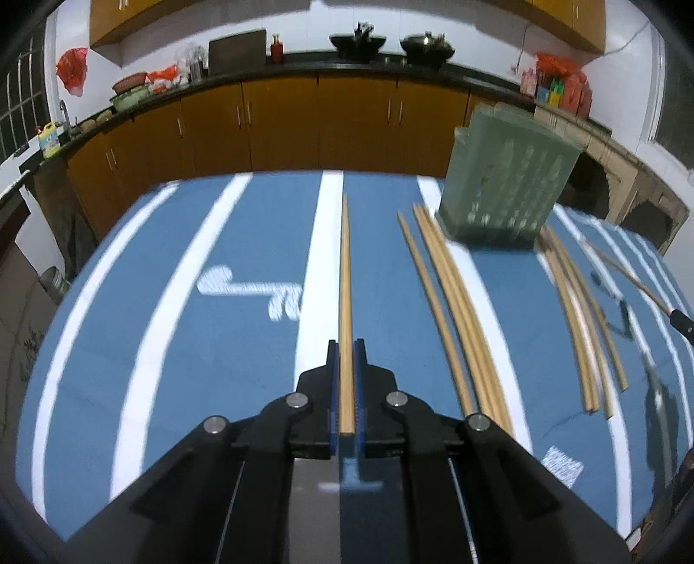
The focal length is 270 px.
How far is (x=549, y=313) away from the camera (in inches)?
7.95

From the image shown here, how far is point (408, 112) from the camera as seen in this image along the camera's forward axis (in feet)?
3.631

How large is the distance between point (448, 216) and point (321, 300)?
16.0 cm

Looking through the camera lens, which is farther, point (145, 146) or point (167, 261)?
point (145, 146)

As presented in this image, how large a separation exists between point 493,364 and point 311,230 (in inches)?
8.15

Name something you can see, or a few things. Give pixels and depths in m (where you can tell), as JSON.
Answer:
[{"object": "dark counter", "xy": [347, 65], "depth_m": 0.939}, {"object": "pale green perforated holder", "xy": [508, 182], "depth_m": 0.204}, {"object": "wooden chopstick", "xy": [345, 268]}]

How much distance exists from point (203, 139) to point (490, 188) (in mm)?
1516

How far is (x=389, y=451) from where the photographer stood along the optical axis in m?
0.063

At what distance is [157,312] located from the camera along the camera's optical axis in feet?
0.616

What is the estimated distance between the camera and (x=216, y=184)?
0.335 m

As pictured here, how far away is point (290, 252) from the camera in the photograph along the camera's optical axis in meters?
0.242

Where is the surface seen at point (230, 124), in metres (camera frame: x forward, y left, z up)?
(1.127, 0.611, 0.837)

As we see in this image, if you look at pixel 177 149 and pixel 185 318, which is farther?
pixel 177 149

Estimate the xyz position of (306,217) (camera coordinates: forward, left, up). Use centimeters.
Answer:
(28.0, 4.4, 7.1)

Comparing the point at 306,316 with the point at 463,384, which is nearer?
the point at 463,384

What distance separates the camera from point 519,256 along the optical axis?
255 mm

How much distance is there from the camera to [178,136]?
3.707ft

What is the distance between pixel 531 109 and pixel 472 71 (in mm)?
601
